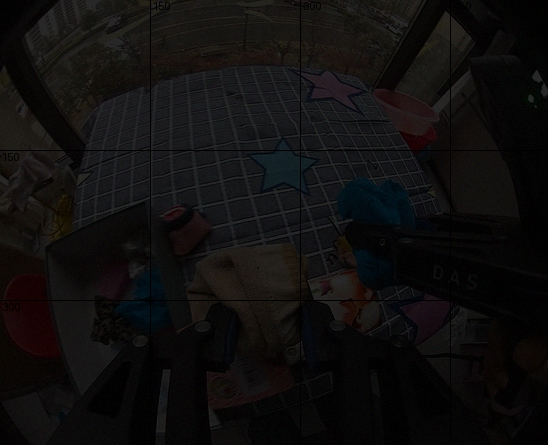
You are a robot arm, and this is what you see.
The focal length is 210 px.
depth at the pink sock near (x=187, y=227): 274 millimeters
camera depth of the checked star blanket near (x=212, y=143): 355 millimeters
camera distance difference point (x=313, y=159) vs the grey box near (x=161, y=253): 142 millimeters
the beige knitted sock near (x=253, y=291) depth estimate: 88 millimeters
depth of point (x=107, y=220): 209 millimeters
